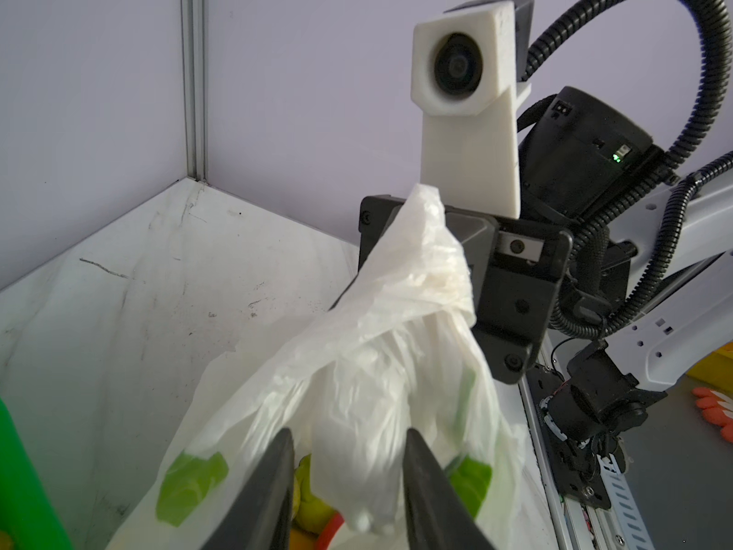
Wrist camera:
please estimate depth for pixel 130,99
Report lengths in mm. 459
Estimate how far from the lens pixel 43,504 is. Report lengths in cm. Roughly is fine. 18
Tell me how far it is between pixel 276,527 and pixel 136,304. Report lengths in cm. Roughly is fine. 43
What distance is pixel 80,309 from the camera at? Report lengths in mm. 363
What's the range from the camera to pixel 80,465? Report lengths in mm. 268
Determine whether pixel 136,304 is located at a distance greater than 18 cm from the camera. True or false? true
